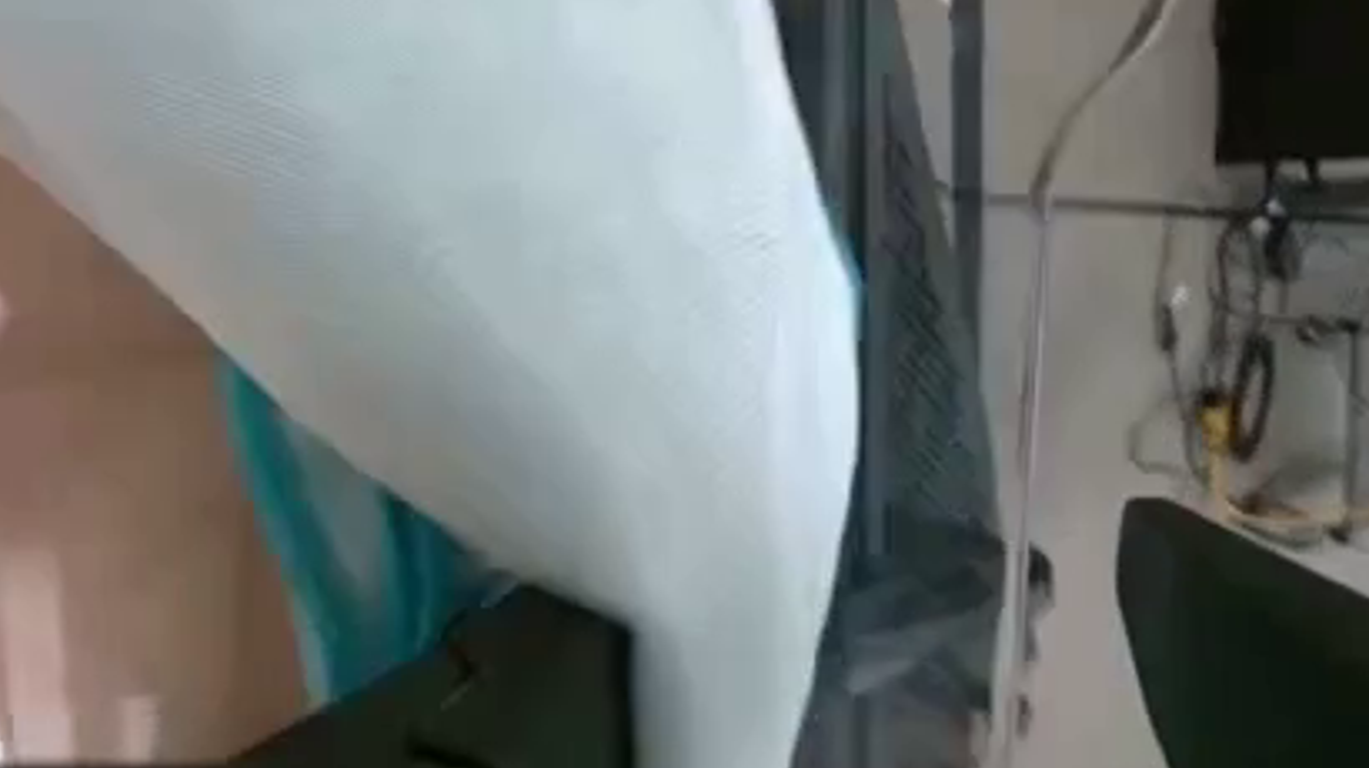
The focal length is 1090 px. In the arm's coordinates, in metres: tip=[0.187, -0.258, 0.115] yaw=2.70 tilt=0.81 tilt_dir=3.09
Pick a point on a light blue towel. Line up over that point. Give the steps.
Light blue towel: at (492, 225)
Spot straight below the gripper: (376, 418)
Gap right in the image: about -0.036 m (measured parallel to the ground, though from here the point appears right of the landing spot)
Gap up in the image: about 0.031 m
Image right, in the arm's axes = (cos(yaw), sin(yaw)) = (cos(2.70), sin(2.70)) = (-0.904, 0.427)
Image up, in the arm's axes = (-sin(yaw), cos(yaw)) = (-0.427, -0.904)
Move = gap right * image right + gap up * image up = -0.036 * (-0.904, 0.427) + 0.031 * (-0.427, -0.904) = (0.019, -0.043) m
New position = tip + move = (0.187, -0.258) + (0.019, -0.043) = (0.206, -0.301) m
Length of the move = sqrt(0.019^2 + (-0.043)^2) = 0.047 m
Lined up already (within 0.02 m)? 0.047 >= 0.02, so no
